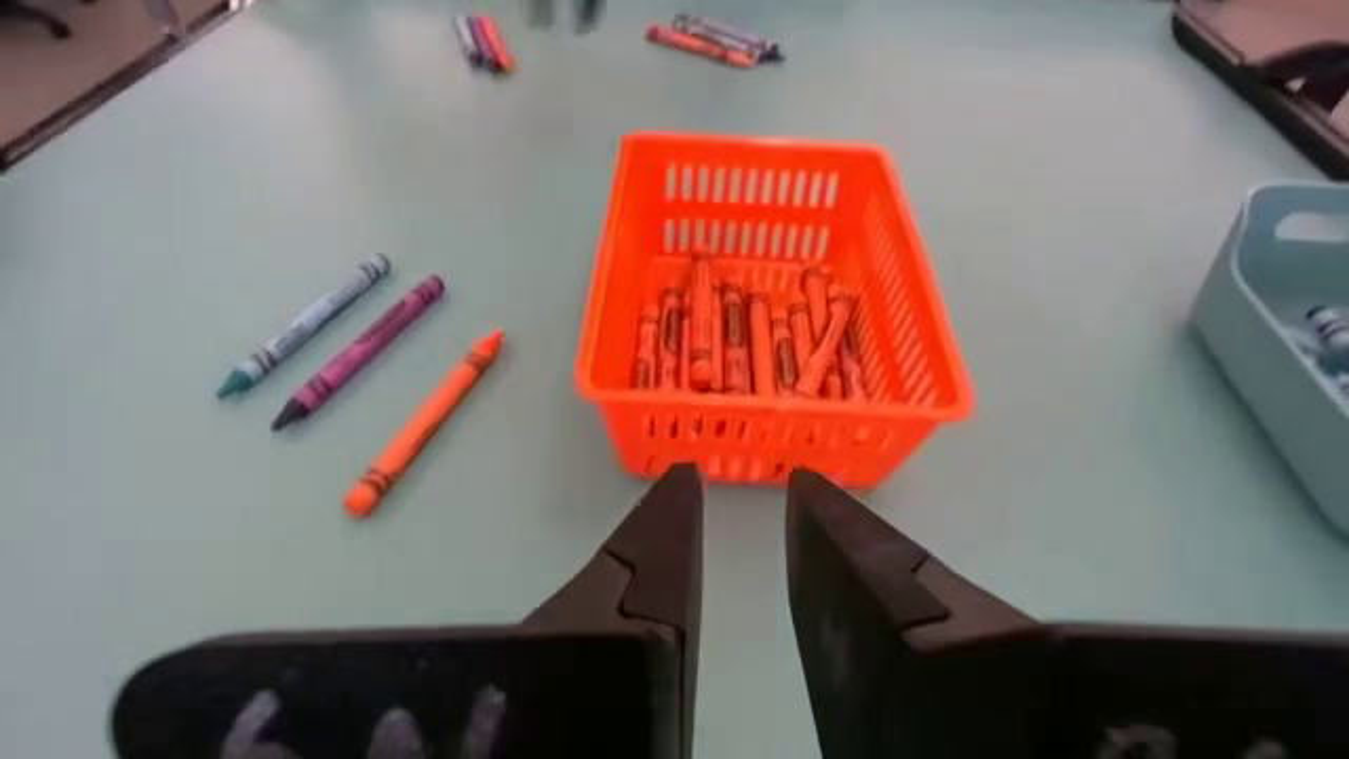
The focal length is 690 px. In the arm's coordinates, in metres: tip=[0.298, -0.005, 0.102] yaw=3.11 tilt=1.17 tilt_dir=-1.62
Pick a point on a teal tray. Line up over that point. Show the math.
Teal tray: at (1265, 317)
Going straight down, the gripper lands at: (708, 740)
Error right in the picture ≈ 0.209 m
Error up in the picture ≈ 0.135 m
Picture right, in the arm's axes = (cos(yaw), sin(yaw)) = (cos(3.11), sin(3.11)) = (-1.000, 0.032)
Picture up, in the arm's axes = (-sin(yaw), cos(yaw)) = (-0.032, -1.000)
Move = error right · picture right + error up · picture up = 0.209 · (-1.000, 0.032) + 0.135 · (-0.032, -1.000) = (-0.213, -0.128) m
Goal = tip + move = (0.298, -0.005) + (-0.213, -0.128) = (0.085, -0.133) m
Length of the move = √((-0.213)² + (-0.128)²) = 0.249 m
Lined up to begin with (within 0.02 m)? 0.249 ≥ 0.02, so no
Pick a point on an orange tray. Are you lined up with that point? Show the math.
Orange tray: at (770, 154)
Going straight down, the gripper lands at: (708, 740)
Error right in the picture ≈ 0.025 m
Error up in the picture ≈ 0.208 m
Picture right, in the arm's axes = (cos(yaw), sin(yaw)) = (cos(3.11), sin(3.11)) = (-1.000, 0.032)
Picture up, in the arm's axes = (-sin(yaw), cos(yaw)) = (-0.032, -1.000)
Move = error right · picture right + error up · picture up = 0.025 · (-1.000, 0.032) + 0.208 · (-0.032, -1.000) = (-0.032, -0.207) m
Goal = tip + move = (0.298, -0.005) + (-0.032, -0.207) = (0.266, -0.212) m
Length of the move = √((-0.032)² + (-0.207)²) = 0.209 m
Lined up (within 0.02 m)? 0.209 ≥ 0.02, so no
